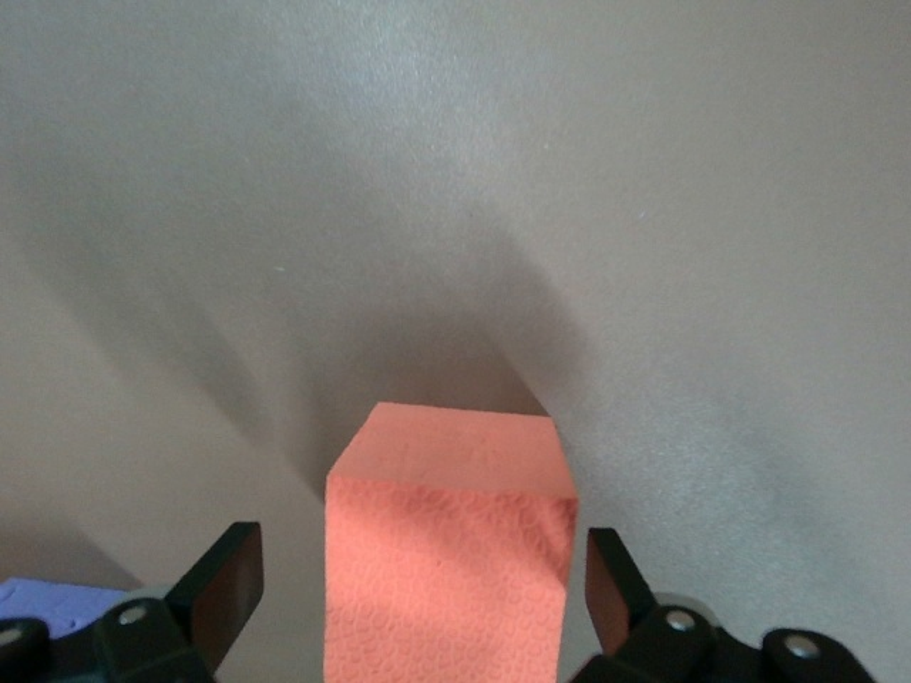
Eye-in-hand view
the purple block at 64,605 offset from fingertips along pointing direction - 4 cm
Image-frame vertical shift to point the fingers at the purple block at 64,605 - down
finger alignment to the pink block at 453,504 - 1 cm right, then 3 cm up
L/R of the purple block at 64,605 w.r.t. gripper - left
